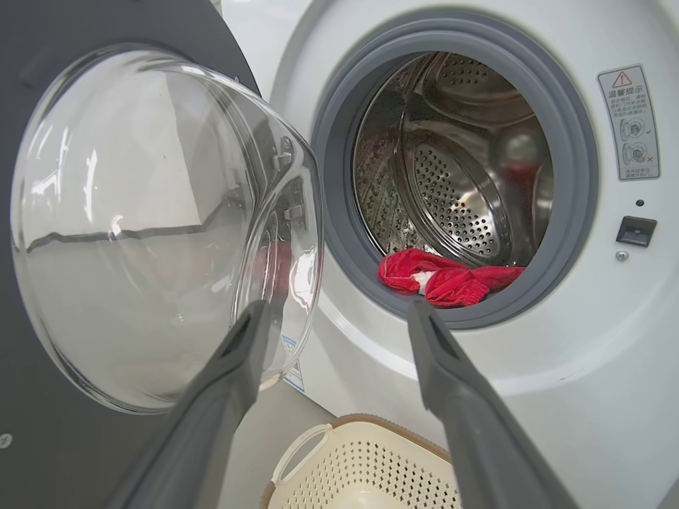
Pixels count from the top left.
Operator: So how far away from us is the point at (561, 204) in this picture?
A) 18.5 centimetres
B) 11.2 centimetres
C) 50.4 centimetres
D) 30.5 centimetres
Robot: D) 30.5 centimetres
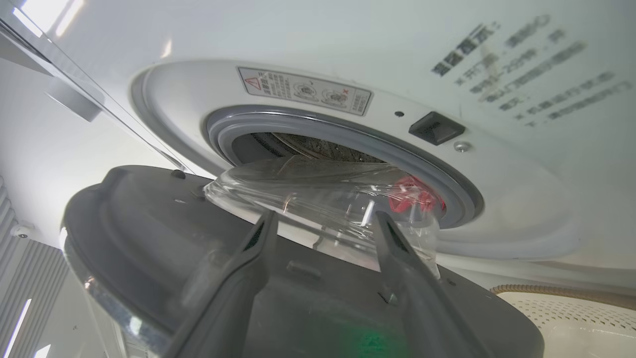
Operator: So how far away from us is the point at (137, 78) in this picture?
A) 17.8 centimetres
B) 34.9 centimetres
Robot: A) 17.8 centimetres
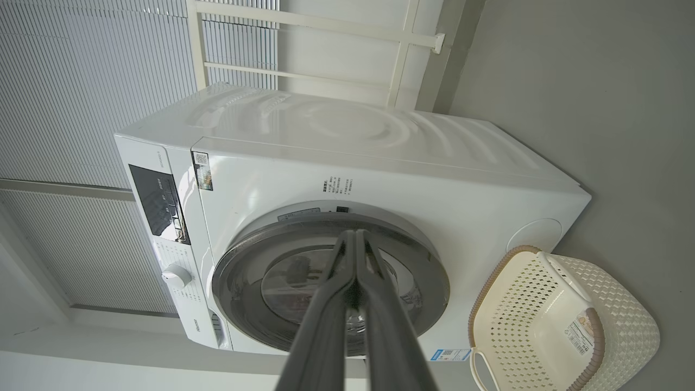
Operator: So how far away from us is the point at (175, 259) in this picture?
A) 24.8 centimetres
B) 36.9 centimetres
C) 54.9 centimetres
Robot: C) 54.9 centimetres
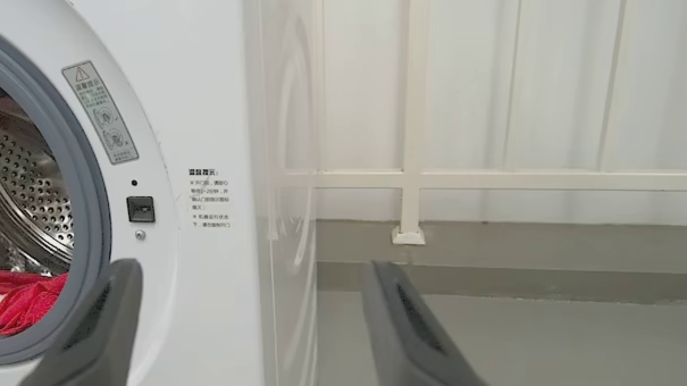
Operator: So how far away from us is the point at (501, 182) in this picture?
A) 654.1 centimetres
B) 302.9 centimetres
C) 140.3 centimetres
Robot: C) 140.3 centimetres
